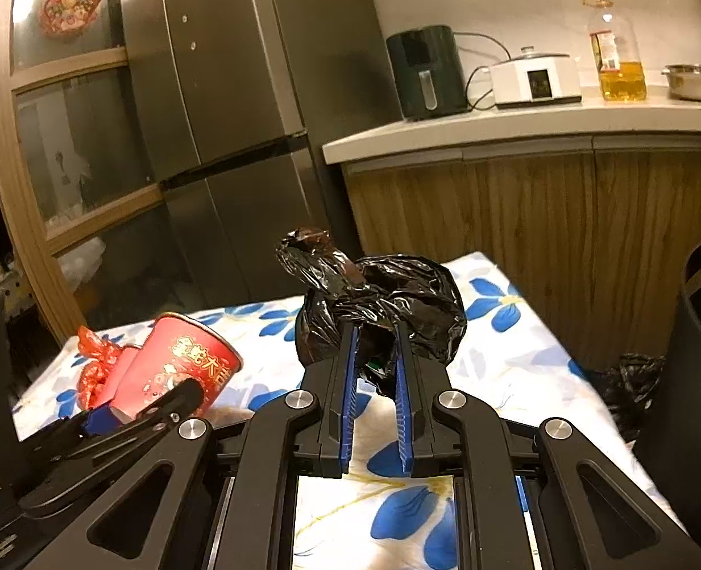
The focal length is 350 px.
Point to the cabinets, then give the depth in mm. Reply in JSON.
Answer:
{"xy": [549, 217], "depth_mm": 653}

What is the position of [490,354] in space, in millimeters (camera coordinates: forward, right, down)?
(282, 121, 63)

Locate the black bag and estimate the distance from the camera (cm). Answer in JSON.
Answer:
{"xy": [384, 314], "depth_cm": 13.3}

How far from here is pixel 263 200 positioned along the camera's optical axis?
2.826 feet

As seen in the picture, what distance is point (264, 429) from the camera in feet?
0.221

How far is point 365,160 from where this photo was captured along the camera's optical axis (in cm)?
80.7

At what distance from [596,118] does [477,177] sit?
298 mm

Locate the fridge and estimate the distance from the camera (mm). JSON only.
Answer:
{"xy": [242, 75], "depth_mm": 694}

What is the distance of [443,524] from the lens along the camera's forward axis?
0.155 m

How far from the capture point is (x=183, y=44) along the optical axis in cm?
72.3

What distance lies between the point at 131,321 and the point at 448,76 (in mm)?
1432

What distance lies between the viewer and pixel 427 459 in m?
0.065

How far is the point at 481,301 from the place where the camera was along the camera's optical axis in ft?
1.166

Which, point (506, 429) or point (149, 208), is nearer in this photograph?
point (506, 429)

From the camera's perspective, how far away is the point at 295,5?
677 mm

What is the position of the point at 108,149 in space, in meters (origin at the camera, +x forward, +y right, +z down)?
(1.027, -0.955, -0.490)

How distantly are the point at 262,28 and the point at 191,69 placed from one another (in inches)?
11.24

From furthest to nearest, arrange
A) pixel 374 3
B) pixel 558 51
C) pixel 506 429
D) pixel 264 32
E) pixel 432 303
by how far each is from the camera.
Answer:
pixel 374 3 → pixel 558 51 → pixel 264 32 → pixel 432 303 → pixel 506 429

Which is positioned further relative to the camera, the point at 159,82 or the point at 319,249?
the point at 159,82

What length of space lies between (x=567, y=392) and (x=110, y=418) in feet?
1.071
